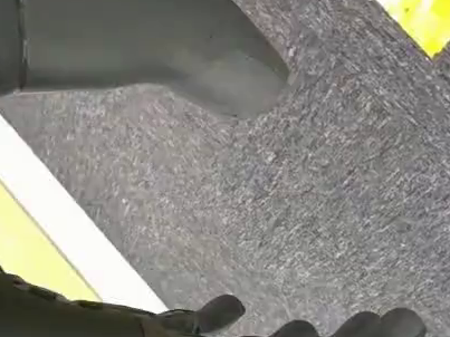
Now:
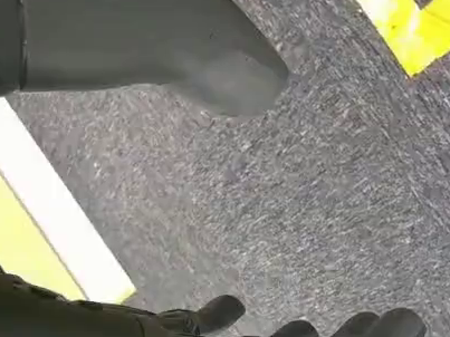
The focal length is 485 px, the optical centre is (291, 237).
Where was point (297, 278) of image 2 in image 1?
[339, 285]
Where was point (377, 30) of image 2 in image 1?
[391, 16]
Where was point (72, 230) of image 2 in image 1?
[107, 268]
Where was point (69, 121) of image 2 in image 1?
[94, 161]
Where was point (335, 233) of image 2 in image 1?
[373, 232]
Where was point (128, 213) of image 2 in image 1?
[161, 244]
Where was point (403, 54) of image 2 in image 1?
[421, 35]
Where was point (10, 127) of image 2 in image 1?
[38, 176]
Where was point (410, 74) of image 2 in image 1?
[431, 54]
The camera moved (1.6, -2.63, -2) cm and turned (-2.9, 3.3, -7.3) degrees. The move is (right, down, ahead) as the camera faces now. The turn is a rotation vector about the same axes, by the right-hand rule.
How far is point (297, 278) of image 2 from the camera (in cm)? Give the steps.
In image 1: (339, 285)
Lens distortion: small
Corrected for the turn = (339, 285) rotated by (2.9, -3.3, 7.3) degrees = (306, 264)
Parallax in y = 264 - 278 = -14 px
Pixels from centre = 264 - 237 = 27 px
Depth = (focal length * move down - pixels from centre * move ahead) / parallax = (485 * (-2.63) - 27 * (-2)) / (-14) = (-1275.55 - (-54)) / (-14) = -1221.55 / (-14) = 87.3 cm
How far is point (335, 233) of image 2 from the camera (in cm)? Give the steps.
In image 1: (373, 232)
Lens distortion: small
Corrected for the turn = (373, 232) rotated by (2.9, -3.3, 7.3) degrees = (346, 216)
Parallax in y = 216 - 233 = -17 px
Pixels from centre = 216 - 237 = -21 px
Depth = (focal length * move down - pixels from centre * move ahead) / parallax = (485 * (-2.63) - (-21) * (-2)) / (-17) = (-1275.55 - 42) / (-17) = -1317.55 / (-17) = 77.5 cm
